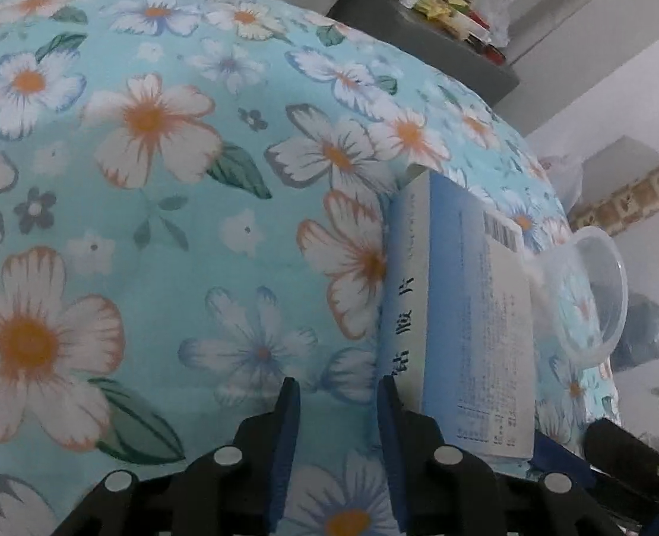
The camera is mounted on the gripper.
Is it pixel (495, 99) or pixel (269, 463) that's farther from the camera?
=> pixel (495, 99)
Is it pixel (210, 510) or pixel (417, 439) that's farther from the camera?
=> pixel (417, 439)
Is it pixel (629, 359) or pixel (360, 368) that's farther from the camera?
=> pixel (629, 359)
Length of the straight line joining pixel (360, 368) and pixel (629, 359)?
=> 1.588 meters
